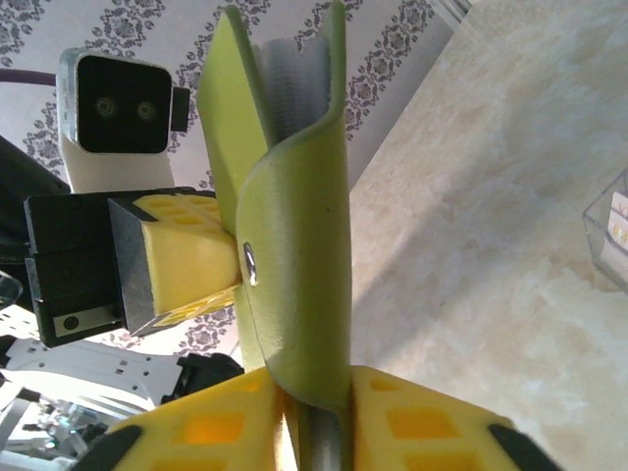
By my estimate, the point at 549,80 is 16.8 inches from the camera.
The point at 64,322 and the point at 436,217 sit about 15.8 inches from each other.
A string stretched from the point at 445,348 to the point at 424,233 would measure 6.4 inches.
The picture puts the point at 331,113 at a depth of 2.7 inches.
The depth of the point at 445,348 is 13.9 inches.
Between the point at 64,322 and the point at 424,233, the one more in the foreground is the point at 64,322.
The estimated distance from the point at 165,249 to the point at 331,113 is 3.5 inches.
